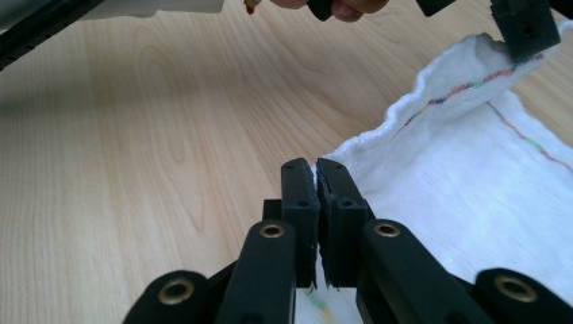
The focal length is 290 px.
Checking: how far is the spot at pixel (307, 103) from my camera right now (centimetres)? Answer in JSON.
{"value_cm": 22.8}
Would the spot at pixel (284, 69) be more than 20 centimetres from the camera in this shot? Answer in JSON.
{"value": true}
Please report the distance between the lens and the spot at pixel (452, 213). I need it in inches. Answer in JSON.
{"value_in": 7.2}
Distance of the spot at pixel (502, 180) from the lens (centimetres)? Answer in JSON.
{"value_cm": 19.9}
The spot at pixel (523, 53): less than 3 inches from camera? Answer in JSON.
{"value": false}
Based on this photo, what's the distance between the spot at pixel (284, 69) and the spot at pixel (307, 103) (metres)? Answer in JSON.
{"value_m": 0.041}
